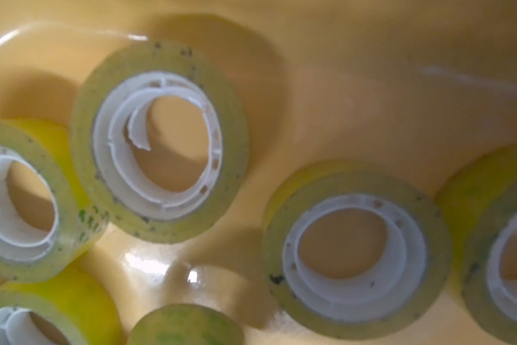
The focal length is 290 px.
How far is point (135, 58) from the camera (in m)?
0.068
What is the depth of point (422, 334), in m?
0.096
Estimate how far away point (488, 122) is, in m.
0.076
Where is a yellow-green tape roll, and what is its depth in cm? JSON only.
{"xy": [362, 306], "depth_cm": 7.9}
